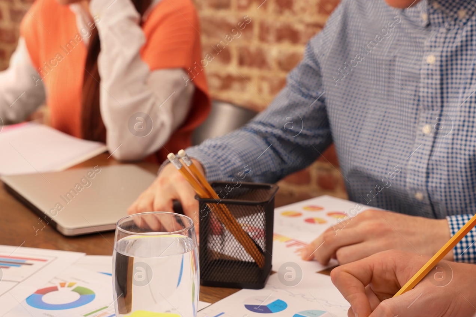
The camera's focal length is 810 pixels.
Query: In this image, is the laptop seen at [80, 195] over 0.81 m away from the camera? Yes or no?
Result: Yes.
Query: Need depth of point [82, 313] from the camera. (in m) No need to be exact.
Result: 0.86 m.
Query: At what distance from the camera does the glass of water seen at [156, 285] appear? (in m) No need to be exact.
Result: 0.74 m.
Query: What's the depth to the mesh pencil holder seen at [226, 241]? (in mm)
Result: 923 mm.
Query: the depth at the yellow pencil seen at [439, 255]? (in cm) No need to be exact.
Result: 78 cm.
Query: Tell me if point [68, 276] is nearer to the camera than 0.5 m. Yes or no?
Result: No.
